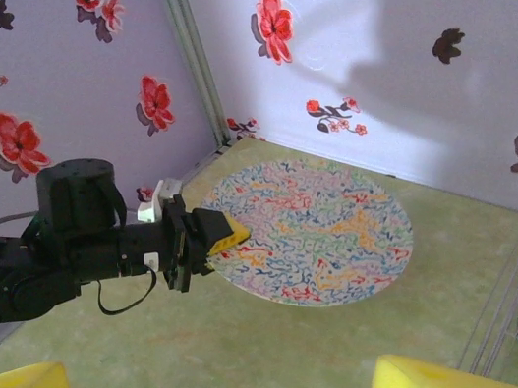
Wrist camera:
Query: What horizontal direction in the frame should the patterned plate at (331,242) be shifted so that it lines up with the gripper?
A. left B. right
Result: A. left
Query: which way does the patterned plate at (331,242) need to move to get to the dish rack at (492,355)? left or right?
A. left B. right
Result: B. right
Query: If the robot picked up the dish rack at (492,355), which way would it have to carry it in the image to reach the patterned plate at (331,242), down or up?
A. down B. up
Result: B. up
